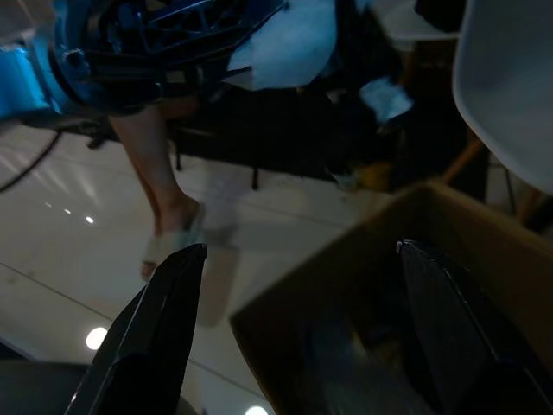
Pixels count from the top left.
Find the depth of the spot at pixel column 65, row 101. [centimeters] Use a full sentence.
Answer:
From the lens, the spot at pixel column 65, row 101 is about 20.4 cm away.
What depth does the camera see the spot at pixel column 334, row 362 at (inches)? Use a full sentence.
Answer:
The estimated depth of the spot at pixel column 334, row 362 from the camera is 14.3 in.
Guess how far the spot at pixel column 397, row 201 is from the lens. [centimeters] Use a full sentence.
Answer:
The camera is separated from the spot at pixel column 397, row 201 by 38.5 cm.
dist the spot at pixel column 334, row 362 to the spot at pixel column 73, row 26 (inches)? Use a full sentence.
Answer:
A straight line from the spot at pixel column 334, row 362 to the spot at pixel column 73, row 26 would be 14.0 in long.
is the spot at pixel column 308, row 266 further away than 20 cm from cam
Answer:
Yes.
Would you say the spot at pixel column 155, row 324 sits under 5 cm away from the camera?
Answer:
No.
